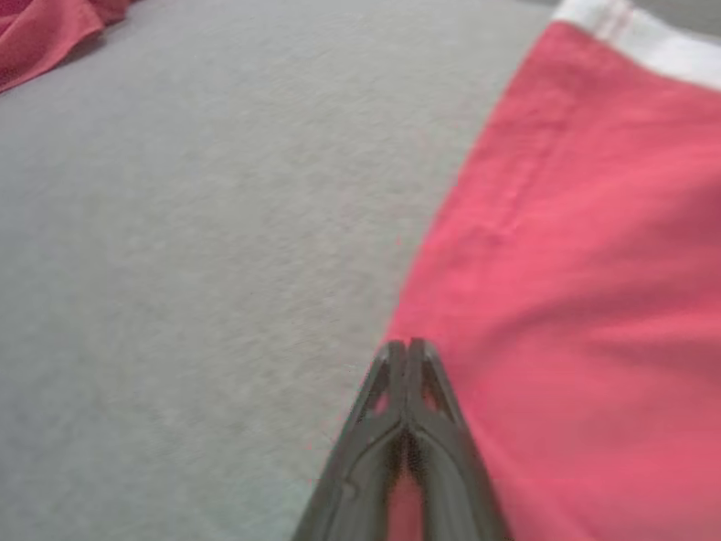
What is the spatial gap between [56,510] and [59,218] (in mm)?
126

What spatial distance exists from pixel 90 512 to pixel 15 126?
234 mm

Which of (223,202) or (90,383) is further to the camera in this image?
(223,202)

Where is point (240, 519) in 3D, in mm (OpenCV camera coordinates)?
(-32, 66, 115)

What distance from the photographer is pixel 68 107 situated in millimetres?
269

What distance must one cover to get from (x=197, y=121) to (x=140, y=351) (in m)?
0.127

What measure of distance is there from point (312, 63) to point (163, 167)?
3.88 inches

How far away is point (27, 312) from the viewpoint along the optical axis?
177mm

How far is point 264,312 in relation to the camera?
0.152 metres

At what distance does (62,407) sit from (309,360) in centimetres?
8.3

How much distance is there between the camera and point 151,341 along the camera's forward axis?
155 millimetres

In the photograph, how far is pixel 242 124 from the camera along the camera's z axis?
225 mm

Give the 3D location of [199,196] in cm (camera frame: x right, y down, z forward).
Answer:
(-6.6, -3.0, 19.7)

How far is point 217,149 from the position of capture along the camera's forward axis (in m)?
0.215

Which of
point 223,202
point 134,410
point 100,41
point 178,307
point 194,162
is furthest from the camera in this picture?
point 100,41

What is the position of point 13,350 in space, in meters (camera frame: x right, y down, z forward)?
(-0.125, 0.029, 0.168)

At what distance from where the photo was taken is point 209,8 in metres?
0.336

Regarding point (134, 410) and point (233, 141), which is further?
point (233, 141)

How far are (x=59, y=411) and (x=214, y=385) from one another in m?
0.054

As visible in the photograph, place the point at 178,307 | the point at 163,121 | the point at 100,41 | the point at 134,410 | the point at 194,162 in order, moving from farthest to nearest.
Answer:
1. the point at 100,41
2. the point at 163,121
3. the point at 194,162
4. the point at 178,307
5. the point at 134,410

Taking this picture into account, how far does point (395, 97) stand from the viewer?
0.220 m

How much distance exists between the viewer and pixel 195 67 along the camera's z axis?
27.4 cm

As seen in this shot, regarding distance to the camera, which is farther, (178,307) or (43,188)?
(43,188)
